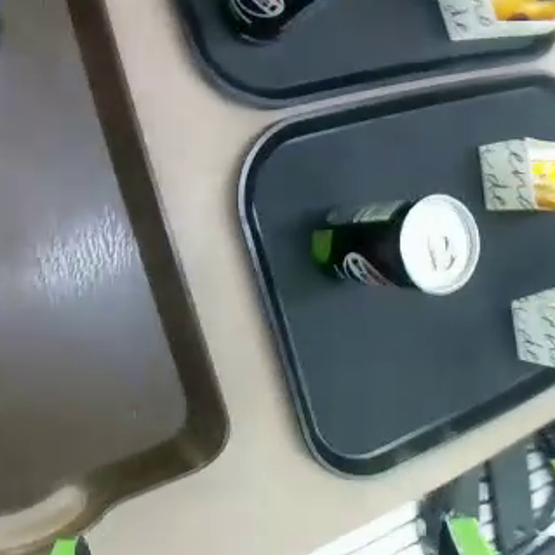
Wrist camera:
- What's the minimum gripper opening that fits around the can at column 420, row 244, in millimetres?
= 45
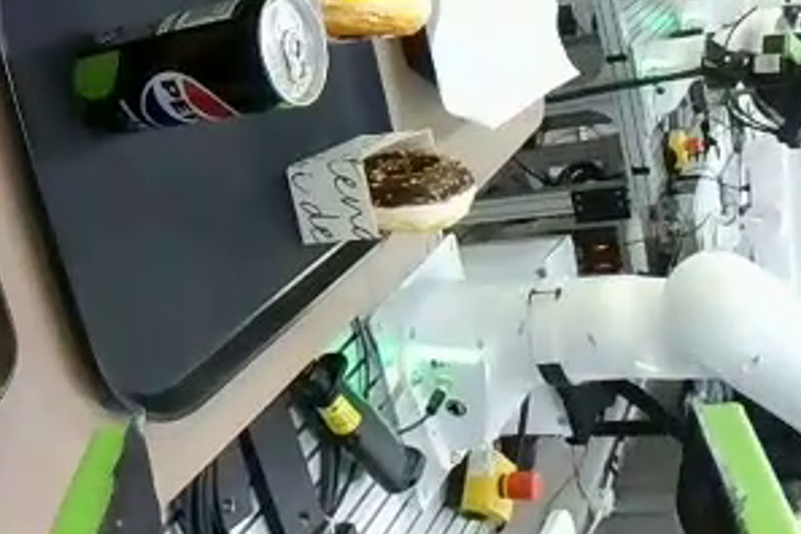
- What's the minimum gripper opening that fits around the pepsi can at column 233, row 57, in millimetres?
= 51
